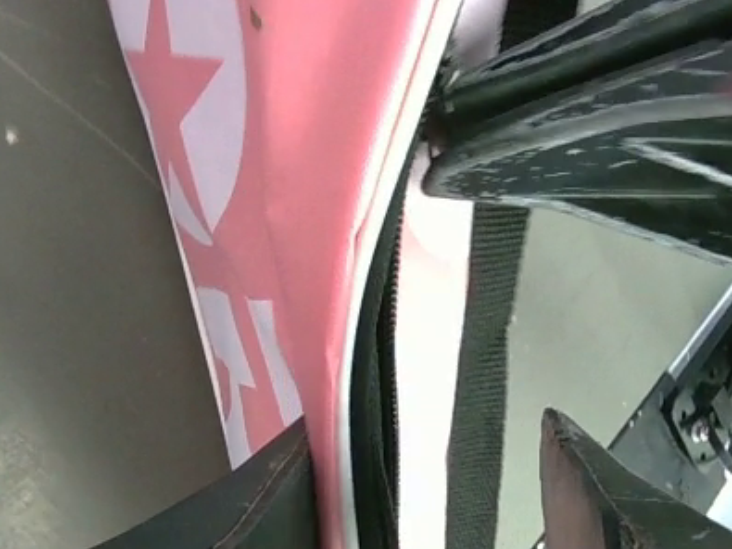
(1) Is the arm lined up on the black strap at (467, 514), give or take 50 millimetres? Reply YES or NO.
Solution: NO.
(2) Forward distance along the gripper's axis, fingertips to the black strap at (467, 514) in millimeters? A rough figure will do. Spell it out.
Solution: Twenty-eight millimetres.
